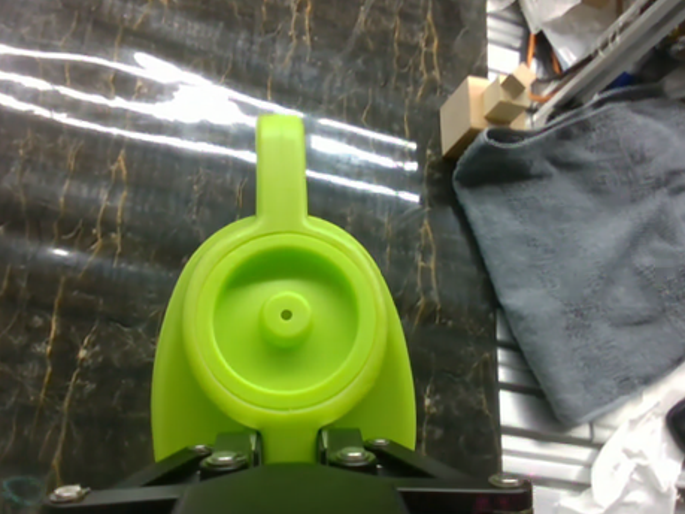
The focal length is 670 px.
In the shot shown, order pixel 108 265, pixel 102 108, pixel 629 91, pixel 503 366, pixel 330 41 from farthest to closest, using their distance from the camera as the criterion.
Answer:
pixel 629 91, pixel 330 41, pixel 503 366, pixel 102 108, pixel 108 265

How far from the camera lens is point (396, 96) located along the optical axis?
0.718 metres

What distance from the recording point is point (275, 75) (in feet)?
2.214

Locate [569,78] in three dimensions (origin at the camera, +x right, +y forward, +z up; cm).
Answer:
(23.8, 72.6, 18.7)

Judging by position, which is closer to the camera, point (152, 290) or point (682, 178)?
point (152, 290)

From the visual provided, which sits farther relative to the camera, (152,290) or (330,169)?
(330,169)

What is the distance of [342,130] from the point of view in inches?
26.71

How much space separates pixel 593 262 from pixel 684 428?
17.5 cm

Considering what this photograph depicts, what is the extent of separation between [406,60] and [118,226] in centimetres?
36.7

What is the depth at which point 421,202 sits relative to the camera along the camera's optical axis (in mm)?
679

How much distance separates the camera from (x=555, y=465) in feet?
2.059

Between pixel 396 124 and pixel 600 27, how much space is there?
1.018 feet

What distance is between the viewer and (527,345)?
2.098 feet

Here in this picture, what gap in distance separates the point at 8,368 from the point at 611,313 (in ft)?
1.801

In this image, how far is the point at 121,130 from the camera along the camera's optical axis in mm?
596

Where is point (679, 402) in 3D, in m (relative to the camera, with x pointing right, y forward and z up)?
(0.327, 0.682, -0.142)

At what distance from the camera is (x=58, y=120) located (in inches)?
22.79

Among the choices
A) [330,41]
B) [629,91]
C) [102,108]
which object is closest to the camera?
[102,108]

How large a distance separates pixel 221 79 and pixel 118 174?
0.145 m

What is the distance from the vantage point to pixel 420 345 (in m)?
0.623

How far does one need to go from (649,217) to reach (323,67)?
37.7 cm

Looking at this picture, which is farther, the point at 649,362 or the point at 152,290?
the point at 649,362

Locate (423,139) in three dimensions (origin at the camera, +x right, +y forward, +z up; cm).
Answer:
(8.4, 70.9, 12.2)
